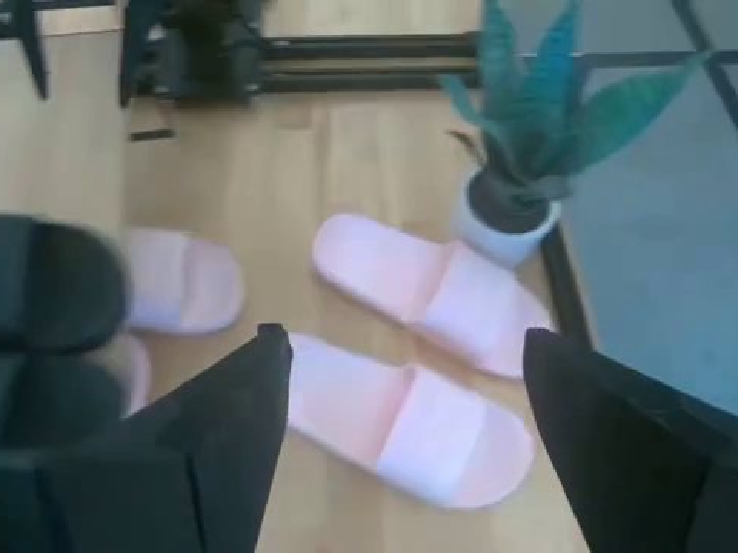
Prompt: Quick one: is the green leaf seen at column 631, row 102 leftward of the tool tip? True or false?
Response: false

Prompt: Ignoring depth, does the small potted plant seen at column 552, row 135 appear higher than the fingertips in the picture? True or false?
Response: true

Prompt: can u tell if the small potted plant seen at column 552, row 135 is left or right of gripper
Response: right

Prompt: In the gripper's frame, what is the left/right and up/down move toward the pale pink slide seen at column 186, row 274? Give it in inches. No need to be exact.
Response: 6 in to the left; 4 in down

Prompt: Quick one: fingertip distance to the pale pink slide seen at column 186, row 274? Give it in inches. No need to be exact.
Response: roughly 15 in

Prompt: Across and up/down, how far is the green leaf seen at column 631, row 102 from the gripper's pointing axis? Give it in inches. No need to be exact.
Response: 8 in to the right; 2 in up

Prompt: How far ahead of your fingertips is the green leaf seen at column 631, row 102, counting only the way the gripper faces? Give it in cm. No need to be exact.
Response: roughly 30 cm

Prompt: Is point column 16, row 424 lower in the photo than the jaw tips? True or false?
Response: true

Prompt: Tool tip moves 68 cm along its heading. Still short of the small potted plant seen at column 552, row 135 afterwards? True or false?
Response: false

